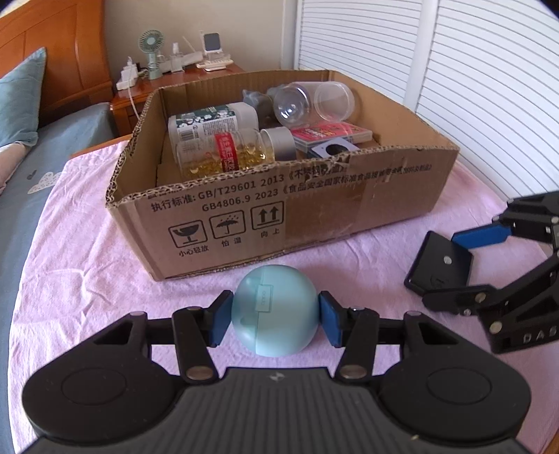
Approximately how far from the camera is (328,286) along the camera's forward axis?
17.2 cm

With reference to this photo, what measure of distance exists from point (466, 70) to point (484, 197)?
0.34 m

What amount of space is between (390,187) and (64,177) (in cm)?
38.2

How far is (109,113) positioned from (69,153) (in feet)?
0.91

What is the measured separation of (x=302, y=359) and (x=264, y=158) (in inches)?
5.72

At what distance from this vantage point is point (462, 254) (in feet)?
0.57

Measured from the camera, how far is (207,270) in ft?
0.57

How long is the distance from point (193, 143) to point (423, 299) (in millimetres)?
219

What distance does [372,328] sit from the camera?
8.1 cm

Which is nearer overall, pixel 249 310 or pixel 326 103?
pixel 249 310

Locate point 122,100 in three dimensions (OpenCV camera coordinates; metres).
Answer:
(-0.481, -0.424, 0.636)

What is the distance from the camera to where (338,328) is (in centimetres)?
10.0

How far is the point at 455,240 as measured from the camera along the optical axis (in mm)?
186

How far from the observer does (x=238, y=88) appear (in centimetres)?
30.4

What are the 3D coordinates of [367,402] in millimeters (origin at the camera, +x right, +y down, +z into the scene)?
(21, 38, 47)

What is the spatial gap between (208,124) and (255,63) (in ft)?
3.67

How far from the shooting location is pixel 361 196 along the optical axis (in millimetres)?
165

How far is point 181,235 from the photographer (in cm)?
14.3

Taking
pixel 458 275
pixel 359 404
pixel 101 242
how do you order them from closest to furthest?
pixel 359 404 < pixel 458 275 < pixel 101 242

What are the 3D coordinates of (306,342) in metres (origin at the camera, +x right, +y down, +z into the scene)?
(0.017, 0.058, 0.131)

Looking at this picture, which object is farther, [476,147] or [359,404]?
[476,147]

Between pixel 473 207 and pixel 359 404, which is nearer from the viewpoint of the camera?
pixel 359 404

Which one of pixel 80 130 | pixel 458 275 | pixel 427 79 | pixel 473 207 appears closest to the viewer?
pixel 458 275
